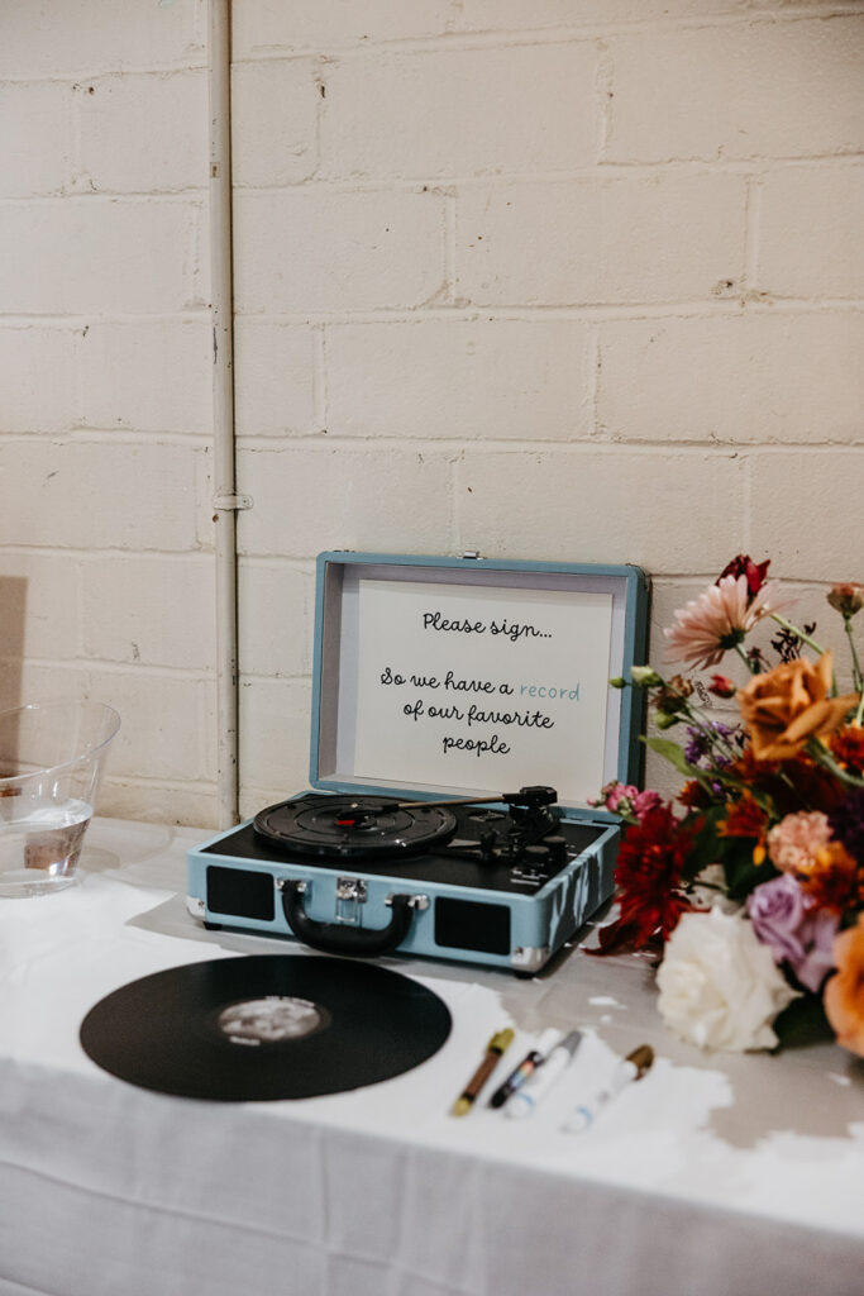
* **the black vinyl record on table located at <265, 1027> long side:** 1.0 ft
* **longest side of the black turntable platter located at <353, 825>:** 0.7 ft
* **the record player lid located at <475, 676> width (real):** 1.2 ft
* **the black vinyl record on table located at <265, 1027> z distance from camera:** 5.2 ft
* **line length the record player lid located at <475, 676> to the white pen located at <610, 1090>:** 2.0 ft
